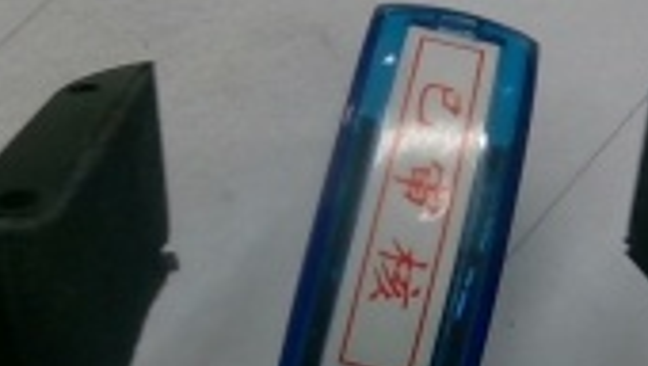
From the lens, the translucent blue plastic stamp near (409, 226) is about 8.0 centimetres away.
Out of the point at (390, 9) and the point at (200, 192), closest to the camera is the point at (390, 9).
The point at (383, 51) lies at roughly 8.8 centimetres from the camera.
From the viewpoint of this photo, the point at (554, 356) is 13.2 centimetres away.
